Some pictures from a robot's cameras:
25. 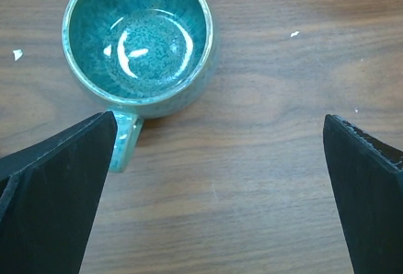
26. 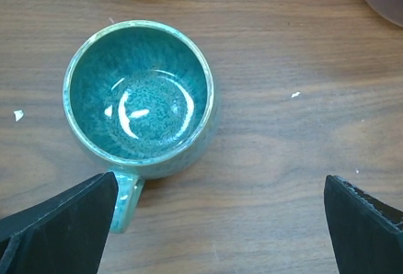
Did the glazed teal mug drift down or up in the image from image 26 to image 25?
up

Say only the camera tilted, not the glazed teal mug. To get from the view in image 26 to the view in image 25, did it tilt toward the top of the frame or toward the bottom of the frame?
toward the bottom of the frame

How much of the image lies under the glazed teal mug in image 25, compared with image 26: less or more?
more

